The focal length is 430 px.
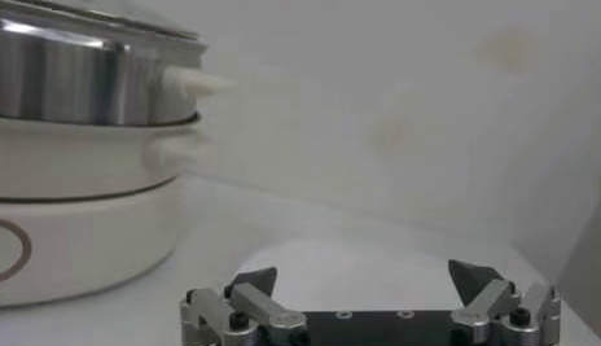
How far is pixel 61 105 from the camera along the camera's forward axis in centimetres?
31.4

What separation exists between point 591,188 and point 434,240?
0.968ft

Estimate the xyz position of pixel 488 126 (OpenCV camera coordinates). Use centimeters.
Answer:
(31.3, -7.7, 67.9)

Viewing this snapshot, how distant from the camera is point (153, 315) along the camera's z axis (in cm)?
37.3

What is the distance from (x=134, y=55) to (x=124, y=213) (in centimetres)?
13.0

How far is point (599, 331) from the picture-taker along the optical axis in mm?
728

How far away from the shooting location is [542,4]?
2.063 ft

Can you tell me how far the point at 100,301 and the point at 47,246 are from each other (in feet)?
0.229

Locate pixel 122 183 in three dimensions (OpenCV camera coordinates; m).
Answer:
(-0.145, 0.009, 0.368)

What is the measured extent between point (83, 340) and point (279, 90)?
0.477 m

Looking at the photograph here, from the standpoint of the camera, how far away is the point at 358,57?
0.682m

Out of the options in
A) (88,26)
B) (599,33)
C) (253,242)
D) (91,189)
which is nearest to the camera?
(88,26)

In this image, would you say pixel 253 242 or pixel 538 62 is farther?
pixel 538 62

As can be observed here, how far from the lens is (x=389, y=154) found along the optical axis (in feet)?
2.327

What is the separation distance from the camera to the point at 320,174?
73.1 centimetres

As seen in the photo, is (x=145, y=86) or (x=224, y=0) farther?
(x=224, y=0)

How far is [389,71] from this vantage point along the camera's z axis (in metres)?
0.681

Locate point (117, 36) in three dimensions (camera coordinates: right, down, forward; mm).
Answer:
(-135, -101, 333)

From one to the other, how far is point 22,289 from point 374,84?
0.532 meters

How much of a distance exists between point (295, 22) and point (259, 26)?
5.9 centimetres

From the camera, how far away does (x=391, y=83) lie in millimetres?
684

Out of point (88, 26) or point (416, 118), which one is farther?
point (416, 118)

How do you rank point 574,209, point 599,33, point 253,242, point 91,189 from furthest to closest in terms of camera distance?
point 574,209, point 599,33, point 253,242, point 91,189
